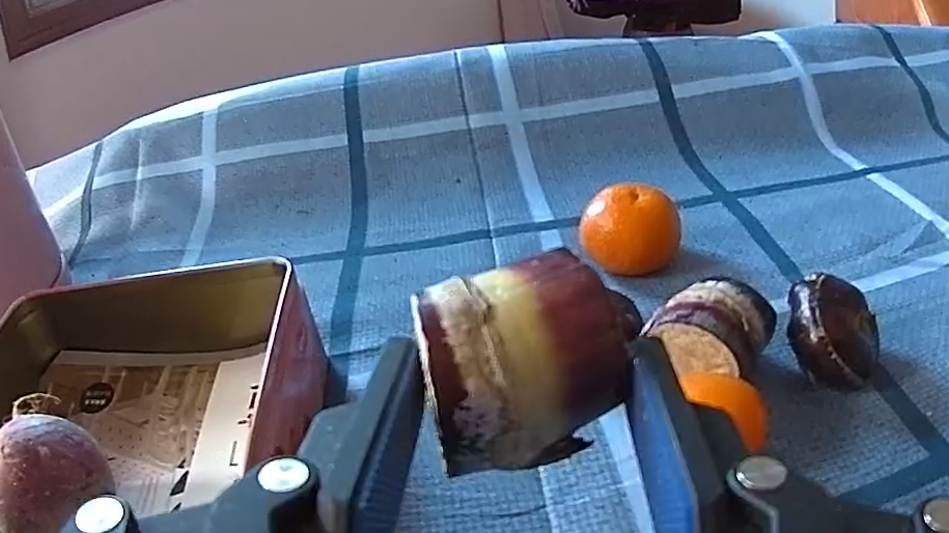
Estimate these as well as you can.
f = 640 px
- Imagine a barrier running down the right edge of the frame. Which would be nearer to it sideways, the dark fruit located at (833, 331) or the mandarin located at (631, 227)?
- the dark fruit
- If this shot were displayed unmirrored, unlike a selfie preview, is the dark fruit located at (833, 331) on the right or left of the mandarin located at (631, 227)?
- right
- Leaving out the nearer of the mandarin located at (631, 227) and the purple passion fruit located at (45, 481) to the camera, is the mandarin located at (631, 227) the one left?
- yes
